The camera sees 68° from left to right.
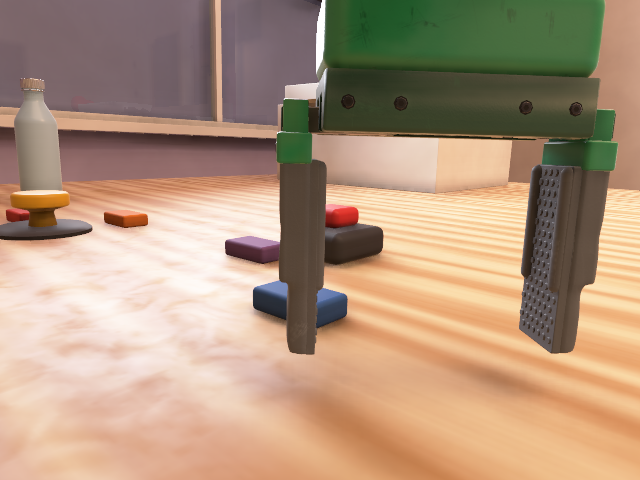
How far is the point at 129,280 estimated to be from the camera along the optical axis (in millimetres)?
348

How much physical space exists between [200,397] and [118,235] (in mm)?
374

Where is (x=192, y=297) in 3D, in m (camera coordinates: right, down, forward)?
(-0.084, 0.038, 0.313)

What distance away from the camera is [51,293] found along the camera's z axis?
1.031 ft

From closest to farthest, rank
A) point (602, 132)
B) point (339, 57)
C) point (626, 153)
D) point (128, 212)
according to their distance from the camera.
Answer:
point (339, 57), point (602, 132), point (128, 212), point (626, 153)

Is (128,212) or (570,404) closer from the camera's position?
(570,404)

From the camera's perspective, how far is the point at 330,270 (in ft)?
1.28

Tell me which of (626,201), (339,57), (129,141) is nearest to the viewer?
(339,57)

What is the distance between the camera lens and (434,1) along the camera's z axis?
0.15 meters

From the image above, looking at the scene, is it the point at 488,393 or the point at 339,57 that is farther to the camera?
the point at 488,393

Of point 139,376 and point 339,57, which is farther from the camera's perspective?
point 139,376

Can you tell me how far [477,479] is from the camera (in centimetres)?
14.7

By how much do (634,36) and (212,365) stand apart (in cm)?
335.0

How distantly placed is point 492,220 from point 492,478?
59.5 centimetres

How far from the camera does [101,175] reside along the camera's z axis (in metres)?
1.49

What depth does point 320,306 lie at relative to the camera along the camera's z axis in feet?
0.86

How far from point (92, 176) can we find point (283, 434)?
1495 mm

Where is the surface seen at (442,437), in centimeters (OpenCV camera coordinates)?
(4.3, 7.0, 16.8)

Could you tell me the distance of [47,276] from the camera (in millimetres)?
353

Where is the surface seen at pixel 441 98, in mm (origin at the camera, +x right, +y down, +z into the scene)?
(41, -48, 159)

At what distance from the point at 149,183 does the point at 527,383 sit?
112.3 cm

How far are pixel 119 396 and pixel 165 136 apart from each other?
61.77 inches

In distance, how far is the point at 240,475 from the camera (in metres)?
0.15
